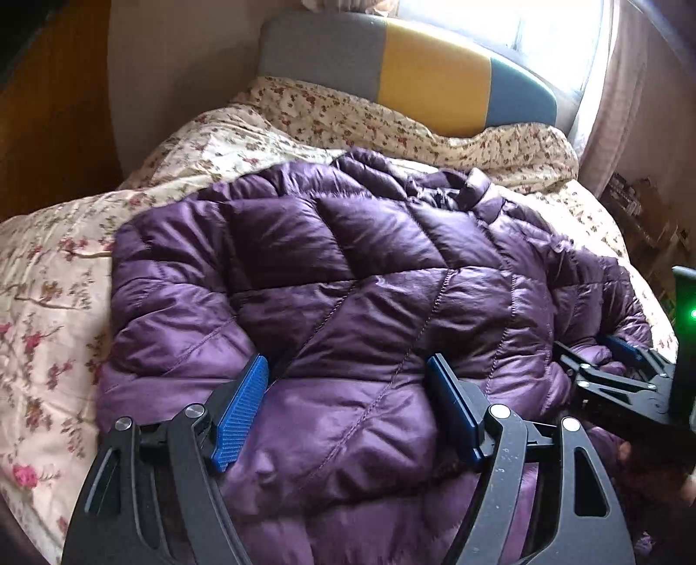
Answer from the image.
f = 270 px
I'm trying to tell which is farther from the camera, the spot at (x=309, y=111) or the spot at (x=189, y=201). the spot at (x=309, y=111)
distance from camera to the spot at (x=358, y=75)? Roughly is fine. 24 inches
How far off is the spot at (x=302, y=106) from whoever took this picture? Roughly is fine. 25 inches
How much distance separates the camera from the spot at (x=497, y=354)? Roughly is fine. 4 inches
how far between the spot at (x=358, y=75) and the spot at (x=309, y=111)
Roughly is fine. 7 inches
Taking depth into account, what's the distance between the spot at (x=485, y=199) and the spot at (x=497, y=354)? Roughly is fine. 7 inches
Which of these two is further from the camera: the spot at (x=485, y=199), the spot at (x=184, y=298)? the spot at (x=485, y=199)
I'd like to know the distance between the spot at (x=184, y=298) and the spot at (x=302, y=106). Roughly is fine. 30 inches
